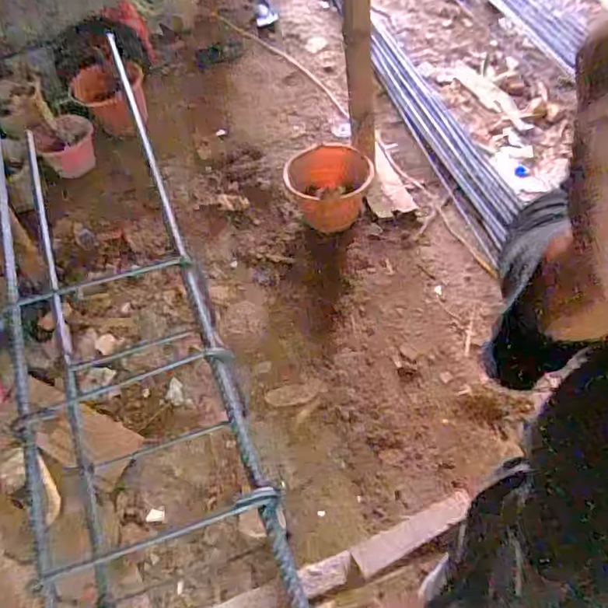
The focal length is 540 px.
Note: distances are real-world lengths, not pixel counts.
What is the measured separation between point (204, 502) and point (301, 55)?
6.026 feet

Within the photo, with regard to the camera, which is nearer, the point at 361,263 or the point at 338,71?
the point at 361,263

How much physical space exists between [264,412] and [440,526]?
0.93 meters

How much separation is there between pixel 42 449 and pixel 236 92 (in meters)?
1.48

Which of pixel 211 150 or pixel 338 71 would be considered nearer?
pixel 211 150

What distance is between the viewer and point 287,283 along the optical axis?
1.72m

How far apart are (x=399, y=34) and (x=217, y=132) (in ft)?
3.20

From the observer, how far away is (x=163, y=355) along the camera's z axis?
1.70 meters

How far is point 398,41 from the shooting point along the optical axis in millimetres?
2368

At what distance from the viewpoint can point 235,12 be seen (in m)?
2.35

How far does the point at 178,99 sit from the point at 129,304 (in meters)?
0.90

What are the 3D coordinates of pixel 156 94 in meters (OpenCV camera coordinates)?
(-0.568, -0.808, 2.089)

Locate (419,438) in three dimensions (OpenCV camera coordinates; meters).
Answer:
(0.300, 0.348, 1.405)

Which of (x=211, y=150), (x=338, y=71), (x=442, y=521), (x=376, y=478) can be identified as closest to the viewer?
(x=442, y=521)

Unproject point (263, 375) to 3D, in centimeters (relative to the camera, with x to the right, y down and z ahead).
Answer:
(-11.3, 20.1, 152.9)

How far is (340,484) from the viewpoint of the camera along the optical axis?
1367mm

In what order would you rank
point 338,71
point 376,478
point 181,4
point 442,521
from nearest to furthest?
point 442,521
point 376,478
point 338,71
point 181,4

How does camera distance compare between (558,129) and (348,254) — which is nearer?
(348,254)

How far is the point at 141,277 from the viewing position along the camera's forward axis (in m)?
1.78

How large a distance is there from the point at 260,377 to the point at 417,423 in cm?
44.6

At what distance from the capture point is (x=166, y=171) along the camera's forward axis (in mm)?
1969

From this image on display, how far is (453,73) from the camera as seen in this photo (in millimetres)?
2257

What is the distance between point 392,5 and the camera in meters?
2.53
